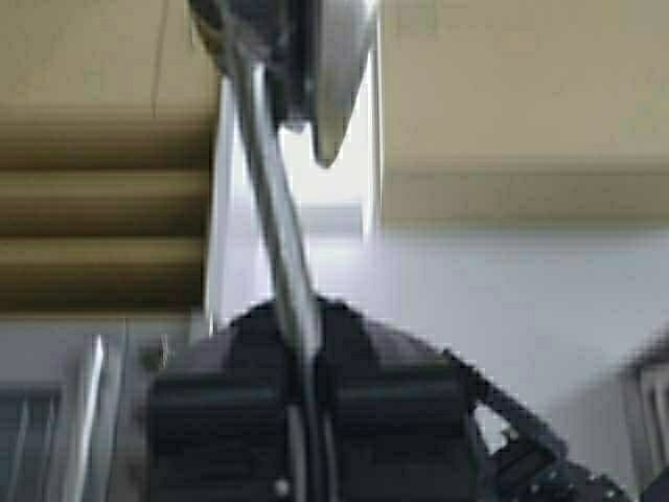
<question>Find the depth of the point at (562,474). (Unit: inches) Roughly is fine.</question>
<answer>14 inches</answer>
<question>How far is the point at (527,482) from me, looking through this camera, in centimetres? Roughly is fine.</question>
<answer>34 centimetres</answer>
